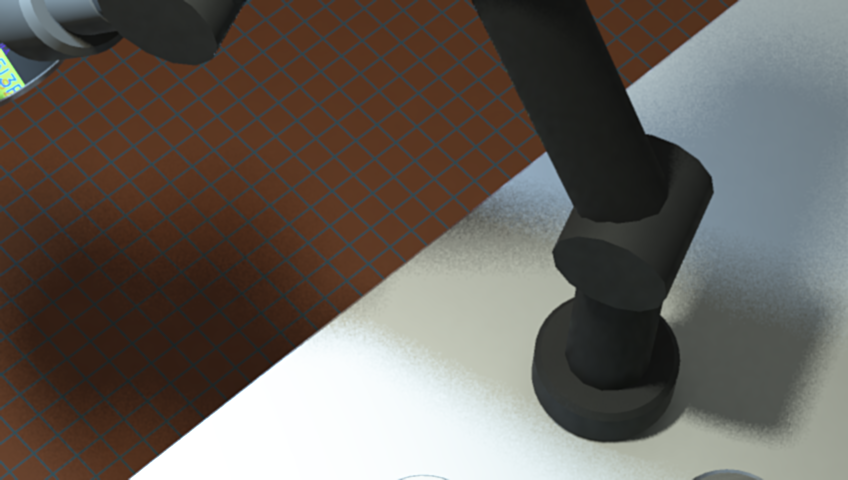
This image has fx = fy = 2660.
1. Depth to the spot at column 568, row 292, please. Tell me briefly.
I'd say 1.72 m.
2. Kindly provide the distance between the spot at column 296, row 219 and the spot at column 75, row 354. Tell me briefly.
Roughly 0.25 m.
3. What depth would a depth sensor at the camera report for the spot at column 587, row 372? Tell me briefly.
Looks like 1.64 m.
4. What's the as-the-crow-flies distance from the spot at column 587, row 372 to the spot at column 620, row 347? Tell me briefly.
0.04 m or so.
5. Depth estimate for the spot at column 75, row 354, please. Tell me briefly.
Close to 2.50 m.
